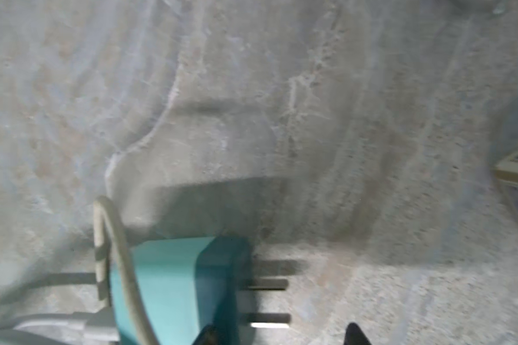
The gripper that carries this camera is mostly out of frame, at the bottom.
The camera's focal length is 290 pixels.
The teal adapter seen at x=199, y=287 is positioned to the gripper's left.
